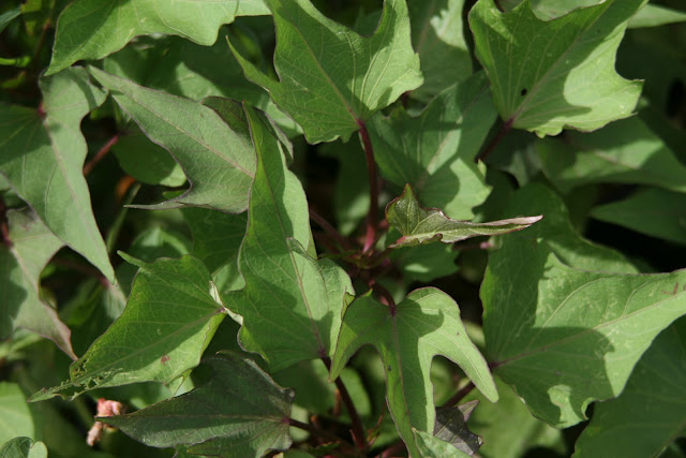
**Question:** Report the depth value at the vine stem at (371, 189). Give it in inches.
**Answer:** 15.1

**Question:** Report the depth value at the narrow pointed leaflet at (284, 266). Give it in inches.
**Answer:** 13.1

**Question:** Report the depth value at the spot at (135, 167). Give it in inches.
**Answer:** 15.5

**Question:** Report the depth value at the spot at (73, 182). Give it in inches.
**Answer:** 13.8

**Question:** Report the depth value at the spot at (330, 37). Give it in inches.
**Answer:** 13.2

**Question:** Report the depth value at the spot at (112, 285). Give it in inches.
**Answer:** 15.7

